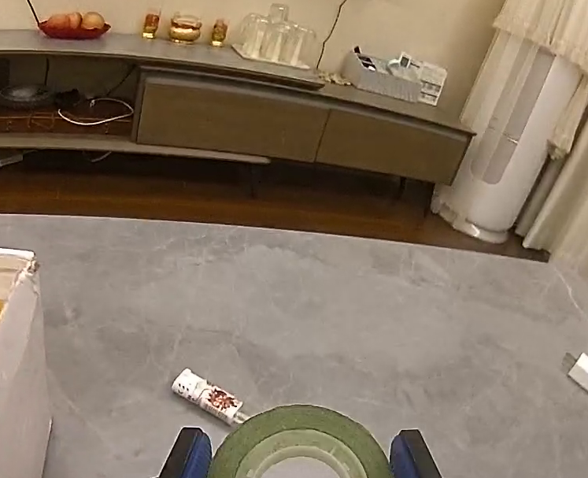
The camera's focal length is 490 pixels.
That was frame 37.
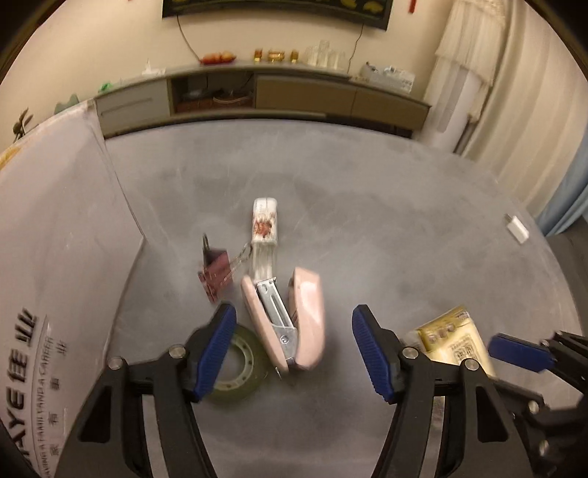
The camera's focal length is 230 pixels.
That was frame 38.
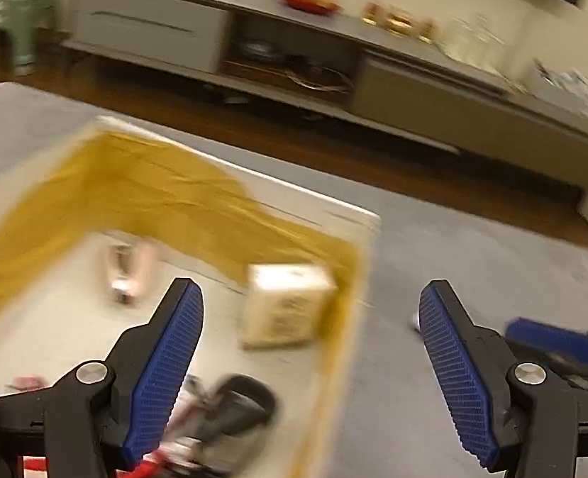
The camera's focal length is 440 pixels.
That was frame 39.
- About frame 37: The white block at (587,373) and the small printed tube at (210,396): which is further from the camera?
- the white block
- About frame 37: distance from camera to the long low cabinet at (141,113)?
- 1.310 metres
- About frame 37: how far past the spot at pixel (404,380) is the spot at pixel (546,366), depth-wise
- 0.076 metres
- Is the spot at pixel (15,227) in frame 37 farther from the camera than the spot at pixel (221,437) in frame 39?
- yes
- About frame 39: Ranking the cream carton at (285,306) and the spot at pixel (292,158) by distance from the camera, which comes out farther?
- the spot at pixel (292,158)
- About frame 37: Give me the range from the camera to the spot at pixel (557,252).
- 1.868 metres
